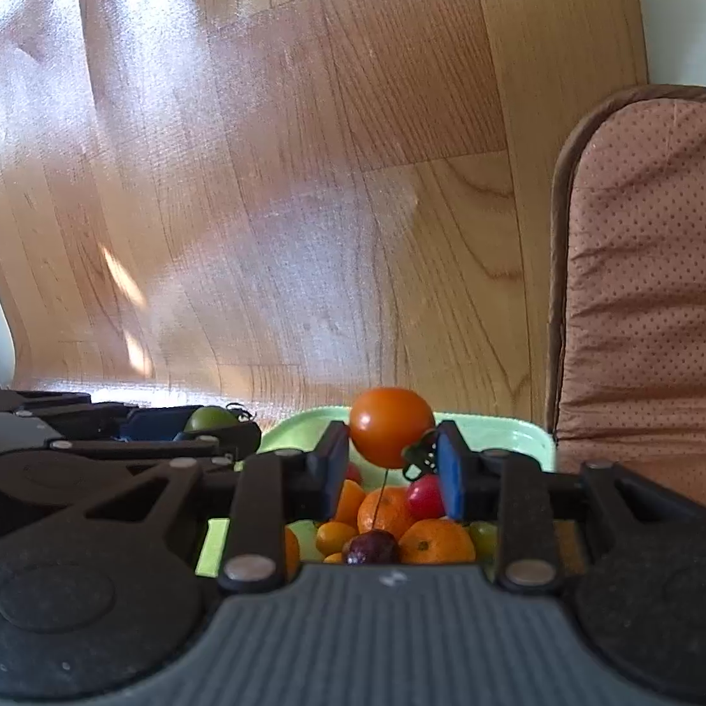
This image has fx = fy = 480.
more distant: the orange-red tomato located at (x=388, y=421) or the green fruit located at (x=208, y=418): the green fruit
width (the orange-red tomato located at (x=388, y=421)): 23 millimetres
